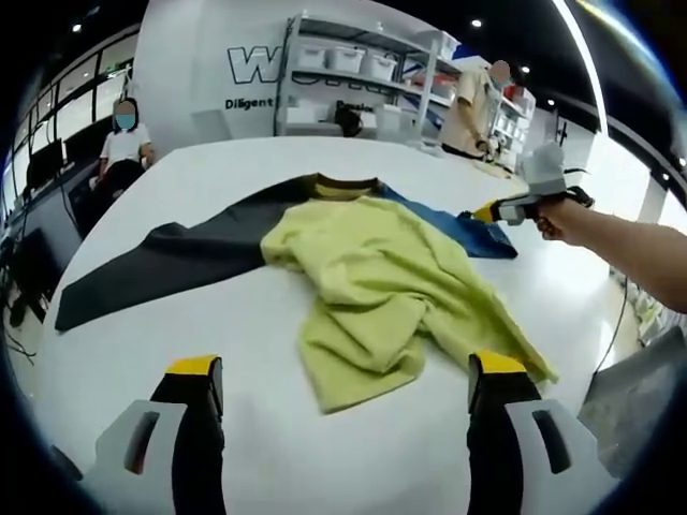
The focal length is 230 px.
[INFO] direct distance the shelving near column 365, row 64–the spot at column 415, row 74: 40.9 in
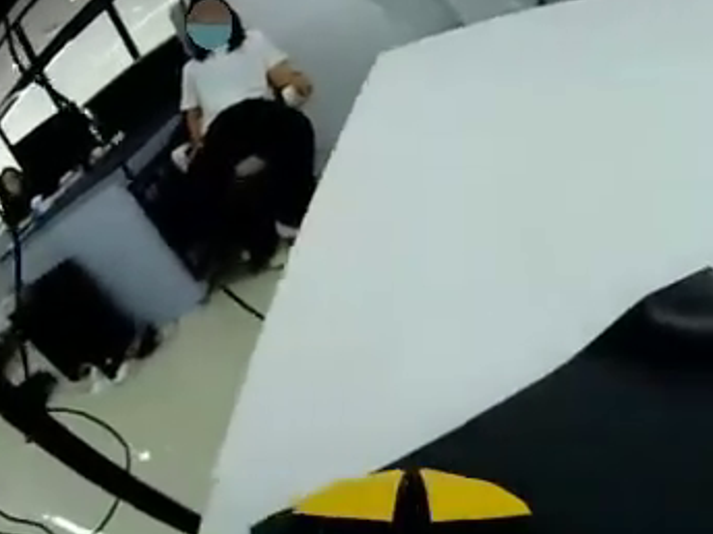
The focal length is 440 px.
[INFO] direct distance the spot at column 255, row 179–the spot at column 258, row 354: 57.7 in
